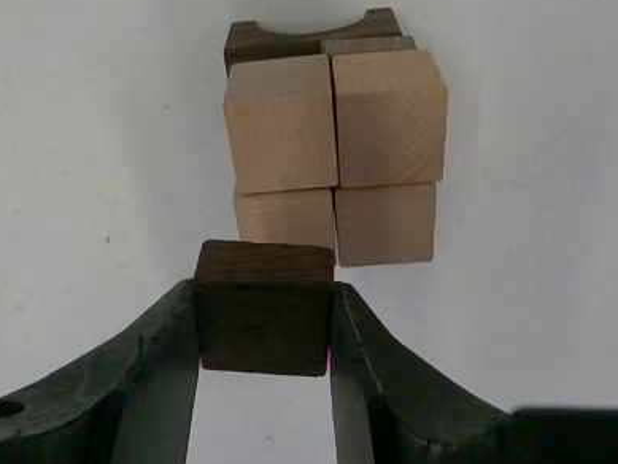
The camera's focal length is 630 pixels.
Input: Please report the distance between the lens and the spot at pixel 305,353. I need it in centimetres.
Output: 14.6cm, roughly.
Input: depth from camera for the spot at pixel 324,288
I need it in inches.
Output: It's 5.3in away.
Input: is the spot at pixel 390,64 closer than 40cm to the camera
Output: Yes
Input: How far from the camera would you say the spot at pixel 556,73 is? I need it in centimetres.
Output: Somewhere near 24.2cm.
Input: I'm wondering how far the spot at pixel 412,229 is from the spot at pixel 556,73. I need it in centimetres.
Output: Estimated: 10.0cm.
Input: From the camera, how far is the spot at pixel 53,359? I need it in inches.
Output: Depth: 13.2in.
